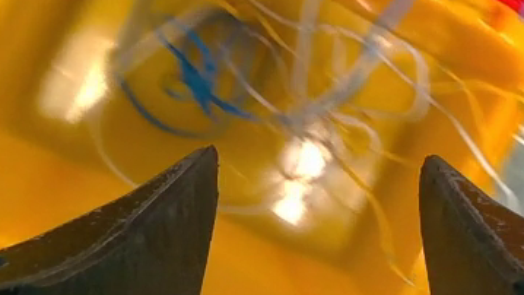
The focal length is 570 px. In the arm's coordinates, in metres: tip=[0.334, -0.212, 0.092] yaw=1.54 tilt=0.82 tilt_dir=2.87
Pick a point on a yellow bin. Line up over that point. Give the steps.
Yellow bin: at (10, 130)
Where the gripper would land: (276, 124)
Offset right in the picture ≈ -0.092 m
Offset up in the picture ≈ 0.001 m
Picture right, in the arm's axes = (cos(yaw), sin(yaw)) = (cos(1.54), sin(1.54)) = (0.031, 1.000)
Picture up, in the arm's axes = (-sin(yaw), cos(yaw)) = (-1.000, 0.031)
Move = offset right · picture right + offset up · picture up = -0.092 · (0.031, 1.000) + 0.001 · (-1.000, 0.031) = (-0.004, -0.092) m
New position = tip + move = (0.334, -0.212) + (-0.004, -0.092) = (0.330, -0.304) m
Length of the move = √((-0.004)² + (-0.092)²) = 0.092 m
Lined up before the move (within 0.02 m)? 0.092 ≥ 0.02, so no
